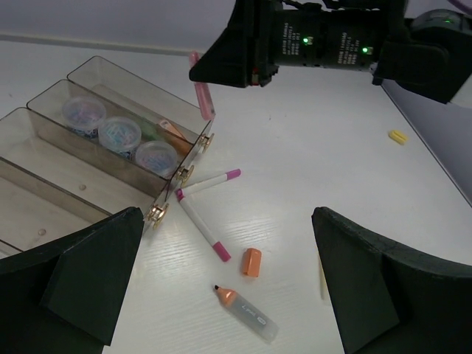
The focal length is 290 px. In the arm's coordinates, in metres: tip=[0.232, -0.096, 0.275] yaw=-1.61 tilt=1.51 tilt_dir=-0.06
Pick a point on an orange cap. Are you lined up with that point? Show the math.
Orange cap: at (253, 256)
Going straight down, the gripper lands at: (167, 313)
Offset right in the picture ≈ 0.113 m
Offset up in the picture ≈ 0.083 m
Picture right, in the arm's axes = (cos(yaw), sin(yaw)) = (cos(-1.61), sin(-1.61)) = (-0.039, -0.999)
Picture up, in the arm's axes = (-sin(yaw), cos(yaw)) = (0.999, -0.039)
Move = offset right × picture right + offset up × picture up = 0.113 × (-0.039, -0.999) + 0.083 × (0.999, -0.039) = (0.079, -0.116) m
New position = tip + move = (0.232, -0.096) + (0.079, -0.116) = (0.311, -0.212) m
Length of the move = √(0.079² + (-0.116)²) = 0.140 m
Lined up (within 0.02 m)? 0.140 ≥ 0.02, so no
